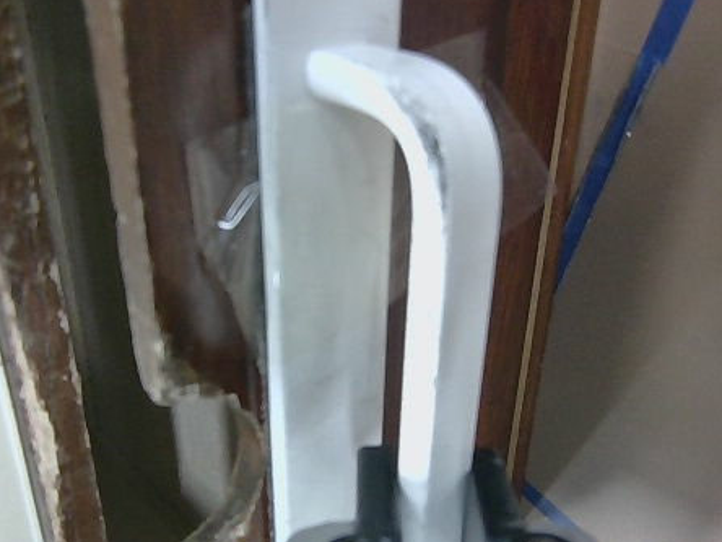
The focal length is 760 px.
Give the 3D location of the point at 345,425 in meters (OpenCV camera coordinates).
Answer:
(-0.003, 0.031, 0.153)

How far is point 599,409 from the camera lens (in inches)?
12.13

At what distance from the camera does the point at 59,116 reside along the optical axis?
0.15 m

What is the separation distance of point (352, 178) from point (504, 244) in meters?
0.15

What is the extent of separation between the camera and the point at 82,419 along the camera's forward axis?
0.17 meters

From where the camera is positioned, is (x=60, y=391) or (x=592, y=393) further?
(x=592, y=393)

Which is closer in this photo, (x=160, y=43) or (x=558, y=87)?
(x=160, y=43)

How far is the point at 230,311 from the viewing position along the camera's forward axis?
0.13 metres

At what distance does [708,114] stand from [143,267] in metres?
0.20

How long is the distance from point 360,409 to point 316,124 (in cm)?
6.1

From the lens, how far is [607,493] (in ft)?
1.04

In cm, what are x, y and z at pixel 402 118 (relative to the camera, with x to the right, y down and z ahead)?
(0.6, -2.2, 10.8)

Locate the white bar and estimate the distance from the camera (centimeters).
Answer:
(438, 288), 11.4 centimeters

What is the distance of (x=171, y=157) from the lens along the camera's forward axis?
0.12 m

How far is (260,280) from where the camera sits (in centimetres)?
13.1

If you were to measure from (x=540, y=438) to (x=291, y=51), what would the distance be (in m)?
0.26

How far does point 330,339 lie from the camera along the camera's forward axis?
0.14 metres

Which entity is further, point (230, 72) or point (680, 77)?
point (680, 77)
